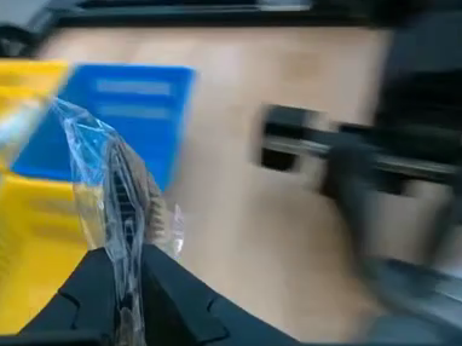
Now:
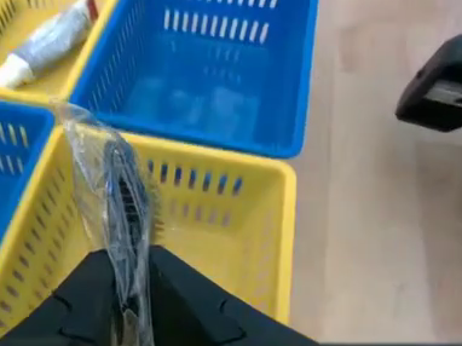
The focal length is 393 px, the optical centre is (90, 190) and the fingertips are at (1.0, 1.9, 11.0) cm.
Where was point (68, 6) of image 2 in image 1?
[28, 104]
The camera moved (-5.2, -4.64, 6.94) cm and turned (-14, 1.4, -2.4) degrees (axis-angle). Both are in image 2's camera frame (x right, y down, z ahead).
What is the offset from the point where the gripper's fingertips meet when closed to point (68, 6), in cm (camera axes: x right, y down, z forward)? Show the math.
In image 1: (28, 104)
Lens distortion: small
Without the rotation = (28, 104) rotated by (14, -1.4, 2.4) degrees = (18, -8)
Shift in x = 18 - 68 = -50 px
Pixels from centre = 18 - 90 = -72 px
Depth = (focal length * move right - pixels from centre * move ahead) / shift = (393 * (-5.2) - (-72) * 6.94) / (-50) = (-2043.6 - (-499.68)) / (-50) = -1543.92 / (-50) = 30.9 cm
Right of the camera = (x - centre x) * depth / focal length = (68 - 90) * 30.9 / 393 = -1.7 cm
Down from the camera = (y - centre y) * depth / focal length = (6 - 190) * 30.9 / 393 = -14.5 cm
From the fingertips = (right, down, depth) - fingertips = (-1.7, -14.5, 30.9) - (1.0, 1.9, 11.0) = (-2.7, -16.4, 19.9) cm
Between the fingers? no
